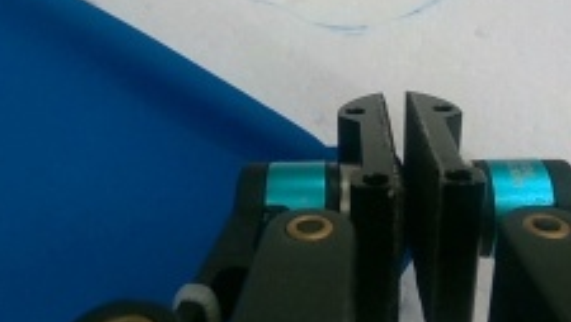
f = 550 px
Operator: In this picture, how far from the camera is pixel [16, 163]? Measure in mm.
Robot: 136 millimetres
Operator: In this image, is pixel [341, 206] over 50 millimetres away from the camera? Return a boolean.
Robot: true
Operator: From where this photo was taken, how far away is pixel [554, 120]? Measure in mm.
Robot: 128 millimetres
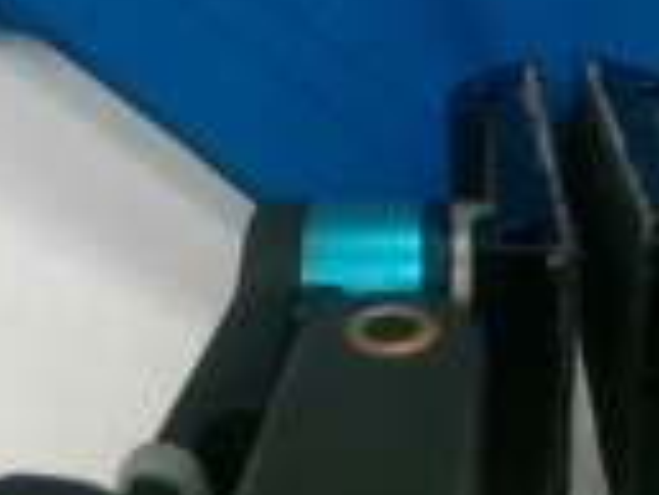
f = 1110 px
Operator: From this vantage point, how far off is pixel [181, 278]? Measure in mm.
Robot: 142 millimetres
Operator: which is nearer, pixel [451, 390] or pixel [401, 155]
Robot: pixel [451, 390]
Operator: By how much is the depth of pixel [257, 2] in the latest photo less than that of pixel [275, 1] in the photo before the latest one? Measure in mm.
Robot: 21 millimetres
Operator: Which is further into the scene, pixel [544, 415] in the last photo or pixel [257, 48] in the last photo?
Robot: pixel [257, 48] in the last photo
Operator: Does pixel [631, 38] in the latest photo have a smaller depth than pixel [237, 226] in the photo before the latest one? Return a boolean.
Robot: false
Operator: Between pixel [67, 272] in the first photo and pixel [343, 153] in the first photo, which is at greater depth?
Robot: pixel [67, 272] in the first photo
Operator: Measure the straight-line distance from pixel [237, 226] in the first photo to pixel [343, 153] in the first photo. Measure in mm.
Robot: 29 millimetres
